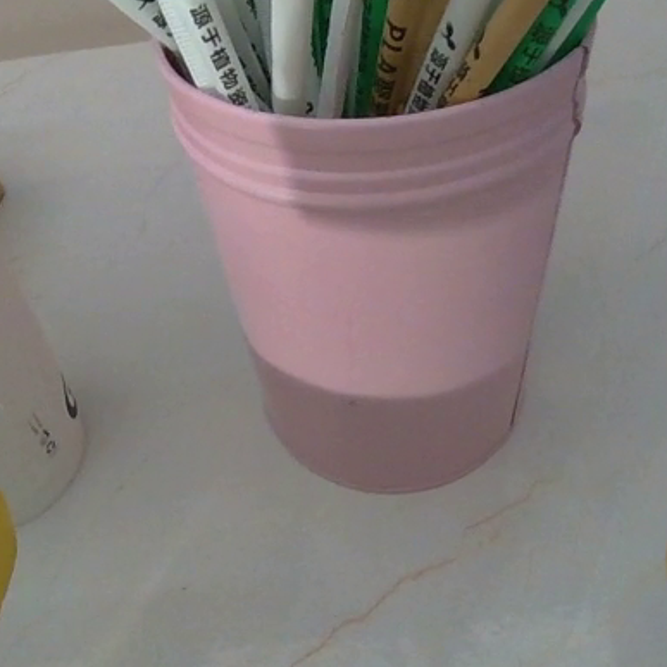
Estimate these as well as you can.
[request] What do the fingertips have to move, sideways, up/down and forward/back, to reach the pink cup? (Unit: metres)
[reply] Looks like 0.009 m right, 0.013 m up and 0.069 m forward.
